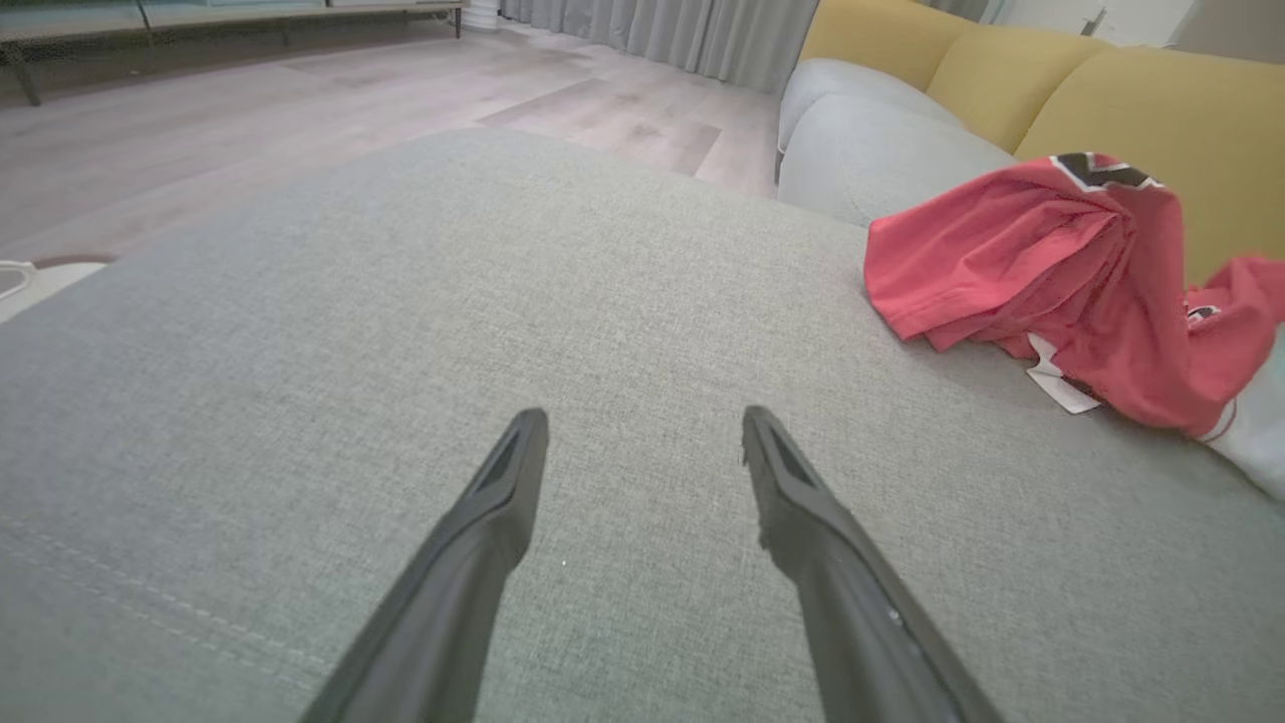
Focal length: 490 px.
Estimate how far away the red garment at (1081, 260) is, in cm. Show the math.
Physical span: about 9.8 cm
Edge pixels: (1053, 344), (1116, 162)
Apparent span = sqrt((1116 - 1053)^2 + (344 - 162)^2) = 193 px
Depth = focal length * physical span / apparent span = 490 * 9.8 / 193 = 24.9 cm
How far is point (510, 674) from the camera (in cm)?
14.4
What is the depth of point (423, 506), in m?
0.166
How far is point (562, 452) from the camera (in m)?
0.187
